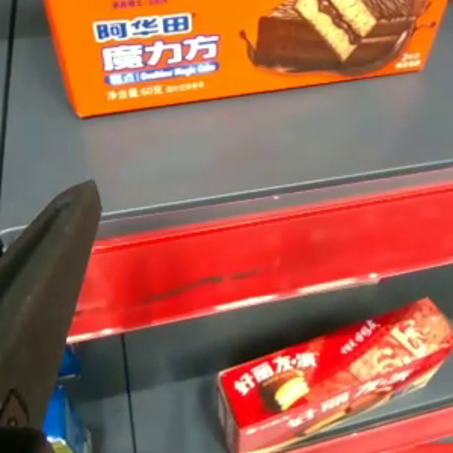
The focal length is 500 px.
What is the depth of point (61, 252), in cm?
9.7
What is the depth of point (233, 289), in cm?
21.2
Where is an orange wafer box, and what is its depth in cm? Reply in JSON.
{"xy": [245, 18], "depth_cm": 21.3}
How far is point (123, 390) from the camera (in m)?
0.55
